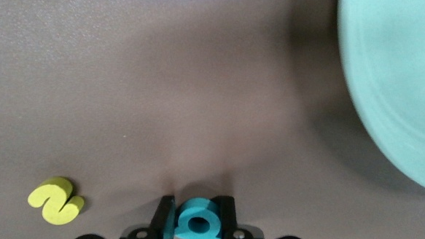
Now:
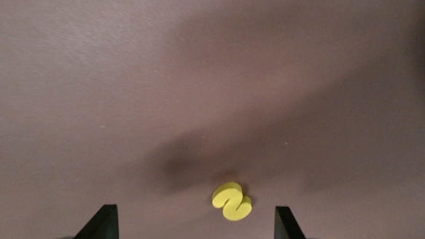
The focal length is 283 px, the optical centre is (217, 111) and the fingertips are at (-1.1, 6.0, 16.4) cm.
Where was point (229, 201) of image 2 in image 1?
[50, 201]
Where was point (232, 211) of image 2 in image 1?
[53, 213]
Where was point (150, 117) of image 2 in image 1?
out of view
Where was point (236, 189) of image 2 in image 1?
[59, 187]
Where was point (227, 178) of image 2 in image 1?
[53, 172]
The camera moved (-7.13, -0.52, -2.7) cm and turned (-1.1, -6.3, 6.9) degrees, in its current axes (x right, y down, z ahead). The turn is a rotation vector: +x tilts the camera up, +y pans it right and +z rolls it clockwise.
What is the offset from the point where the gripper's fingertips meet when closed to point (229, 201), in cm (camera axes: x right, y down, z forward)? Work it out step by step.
Same point in image 1: (50, 201)
Lens distortion: small
With the camera's turn undone = (50, 201) rotated by (1.1, 6.3, -6.9) degrees = (101, 207)
Shift in x = 101 - 229 = -128 px
Pixels from centre = 101 - 217 = -116 px
Depth = (focal length * move right - pixels from centre * move ahead) / shift = (283 * (-7.13) - (-116) * (-2.7)) / (-128) = (-2017.79 - 313.2) / (-128) = -2330.99 / (-128) = 18.2 cm
Right of the camera = (x - centre x) * depth / focal length = (229 - 217) * 18.2 / 283 = 0.8 cm
Down from the camera = (y - centre y) * depth / focal length = (201 - 111) * 18.2 / 283 = 5.8 cm
From the fingertips = (right, down, depth) - fingertips = (0.8, 5.8, 18.2) - (-1.1, 6.0, 16.4) = (1.9, -0.2, 1.8) cm
Would the fingertips close on that exact spot? no
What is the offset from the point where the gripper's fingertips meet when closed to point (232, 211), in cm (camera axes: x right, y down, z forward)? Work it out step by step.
Same point in image 1: (53, 213)
Lens distortion: small
With the camera's turn undone = (53, 213) rotated by (1.1, 6.3, -6.9) degrees = (105, 218)
Shift in x = 105 - 232 = -127 px
Pixels from centre = 105 - 217 = -112 px
Depth = (focal length * move right - pixels from centre * move ahead) / shift = (283 * (-7.13) - (-112) * (-2.7)) / (-127) = (-2017.79 - 302.4) / (-127) = -2320.19 / (-127) = 18.3 cm
Right of the camera = (x - centre x) * depth / focal length = (232 - 217) * 18.3 / 283 = 1.0 cm
Down from the camera = (y - centre y) * depth / focal length = (211 - 111) * 18.3 / 283 = 6.5 cm
From the fingertips = (right, down, depth) - fingertips = (1.0, 6.5, 18.3) - (-1.1, 6.0, 16.4) = (2.1, 0.5, 1.9) cm
Would the fingertips close on that exact spot? no
